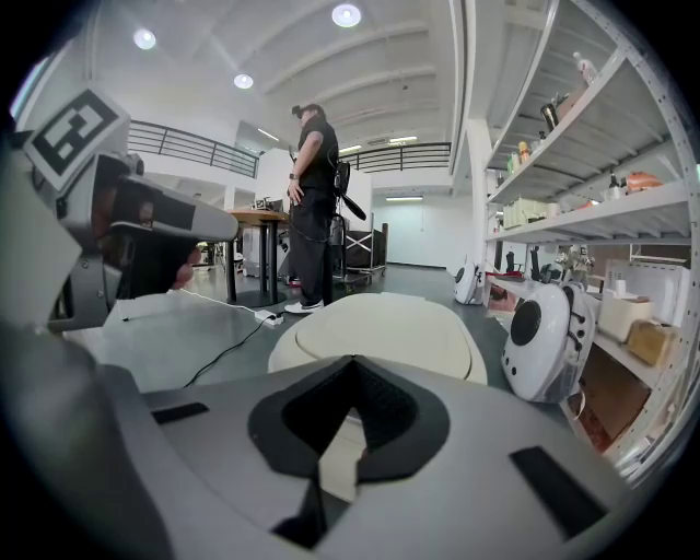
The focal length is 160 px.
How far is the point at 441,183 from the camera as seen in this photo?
318.7cm

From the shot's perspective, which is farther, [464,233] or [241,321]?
[464,233]

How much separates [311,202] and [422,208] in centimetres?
411.5

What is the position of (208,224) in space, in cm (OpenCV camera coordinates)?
(-11.4, -4.1, 10.4)

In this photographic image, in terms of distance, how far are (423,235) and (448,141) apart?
9.922 feet

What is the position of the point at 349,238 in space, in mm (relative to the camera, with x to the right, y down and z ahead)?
(-31, -544, 2357)

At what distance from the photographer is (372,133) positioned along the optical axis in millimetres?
4901

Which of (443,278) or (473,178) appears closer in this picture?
(473,178)

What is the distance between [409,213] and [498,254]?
305.5cm

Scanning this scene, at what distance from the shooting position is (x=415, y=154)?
3.53 meters

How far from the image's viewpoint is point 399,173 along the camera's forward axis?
11.806ft

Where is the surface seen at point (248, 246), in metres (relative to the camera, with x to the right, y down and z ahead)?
(-1.566, -0.454, 2.260)

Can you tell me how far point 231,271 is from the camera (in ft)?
4.12

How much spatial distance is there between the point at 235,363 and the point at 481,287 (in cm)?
185.0

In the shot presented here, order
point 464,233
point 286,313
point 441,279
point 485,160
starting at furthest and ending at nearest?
point 464,233 > point 441,279 > point 485,160 > point 286,313

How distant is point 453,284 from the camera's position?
2328mm

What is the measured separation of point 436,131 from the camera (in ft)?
13.08

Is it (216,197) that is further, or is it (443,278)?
(216,197)

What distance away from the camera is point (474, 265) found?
1.34m

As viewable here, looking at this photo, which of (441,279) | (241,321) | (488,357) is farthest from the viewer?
(441,279)

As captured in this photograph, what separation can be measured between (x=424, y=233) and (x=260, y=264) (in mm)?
4107

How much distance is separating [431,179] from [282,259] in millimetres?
3611

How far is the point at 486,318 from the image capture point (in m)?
1.08
